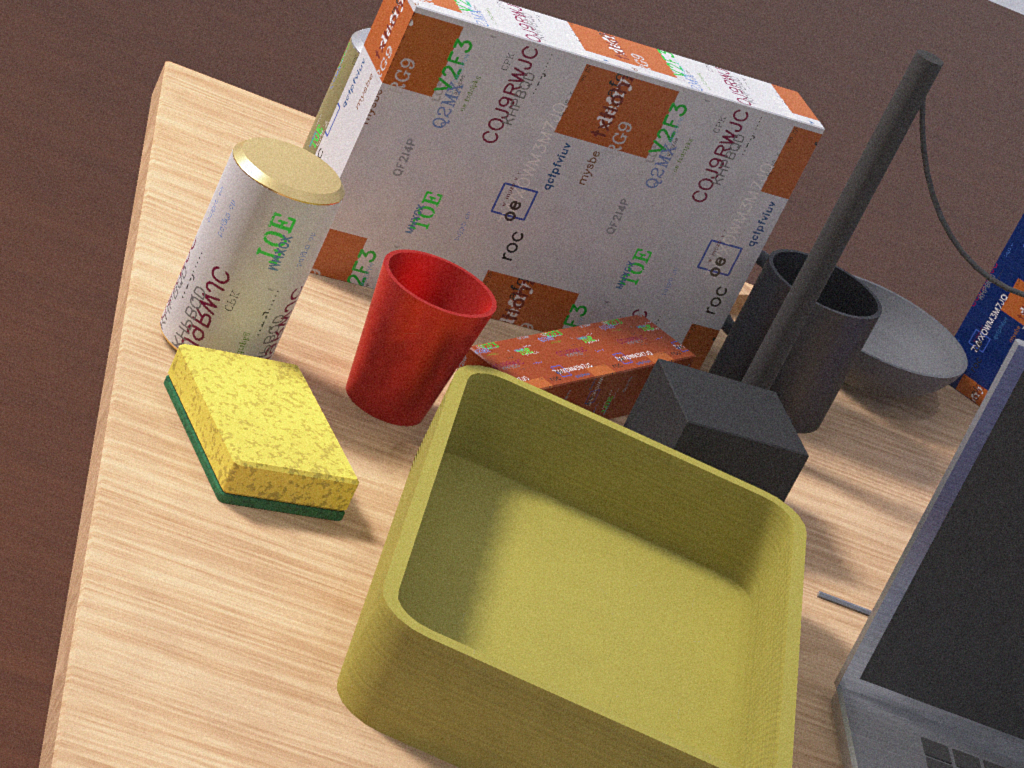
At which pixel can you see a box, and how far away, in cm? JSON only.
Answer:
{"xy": [559, 167], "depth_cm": 183.5}

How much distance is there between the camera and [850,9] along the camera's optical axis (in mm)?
5946

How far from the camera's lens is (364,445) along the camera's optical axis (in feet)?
5.473

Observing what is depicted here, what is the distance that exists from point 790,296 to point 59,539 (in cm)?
139.5

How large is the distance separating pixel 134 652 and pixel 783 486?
499mm

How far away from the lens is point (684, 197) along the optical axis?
1.872 metres

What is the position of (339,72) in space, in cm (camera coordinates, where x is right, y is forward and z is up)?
(-10.7, 186.1, 19.4)

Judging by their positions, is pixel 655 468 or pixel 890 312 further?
pixel 890 312

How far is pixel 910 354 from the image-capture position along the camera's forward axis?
2.090 meters

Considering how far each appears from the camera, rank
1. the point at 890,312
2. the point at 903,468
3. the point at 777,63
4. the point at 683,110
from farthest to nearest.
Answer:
the point at 777,63 > the point at 890,312 > the point at 903,468 > the point at 683,110

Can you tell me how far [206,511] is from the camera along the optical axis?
153.5 centimetres

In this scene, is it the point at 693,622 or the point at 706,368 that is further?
the point at 706,368

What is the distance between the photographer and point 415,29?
1757mm

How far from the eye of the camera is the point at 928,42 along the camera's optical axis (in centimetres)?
597.9

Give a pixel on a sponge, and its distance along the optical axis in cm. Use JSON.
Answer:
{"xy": [260, 433], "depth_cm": 157.1}

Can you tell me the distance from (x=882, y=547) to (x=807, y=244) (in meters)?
2.899

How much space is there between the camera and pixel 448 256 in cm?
184.9

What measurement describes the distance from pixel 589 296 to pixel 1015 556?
0.390m

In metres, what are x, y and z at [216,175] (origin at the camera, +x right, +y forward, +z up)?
(-0.187, 1.895, 0.132)
